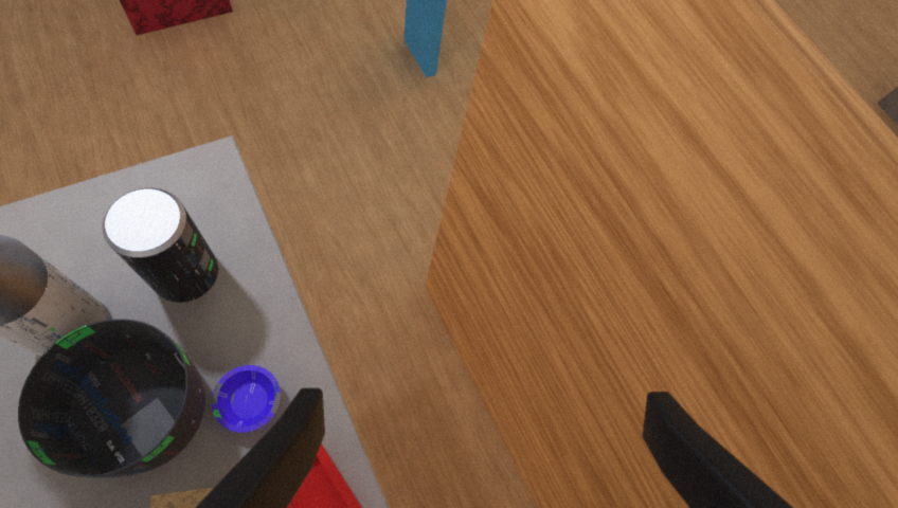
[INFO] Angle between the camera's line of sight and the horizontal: 65 deg
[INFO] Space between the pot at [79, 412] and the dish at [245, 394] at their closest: 0.8 cm
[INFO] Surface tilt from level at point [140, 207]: 0 deg
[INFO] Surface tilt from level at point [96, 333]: 88 deg
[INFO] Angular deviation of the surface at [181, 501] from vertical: 90 deg
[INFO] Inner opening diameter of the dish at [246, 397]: 5.2 cm
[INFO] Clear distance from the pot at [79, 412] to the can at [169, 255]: 4.1 cm
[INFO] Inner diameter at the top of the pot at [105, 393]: 12.4 cm
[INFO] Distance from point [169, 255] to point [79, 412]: 17.6 cm
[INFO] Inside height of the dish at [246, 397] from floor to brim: 1.4 cm
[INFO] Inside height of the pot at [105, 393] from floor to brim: 6.9 cm
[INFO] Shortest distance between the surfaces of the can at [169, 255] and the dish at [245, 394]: 8.8 cm
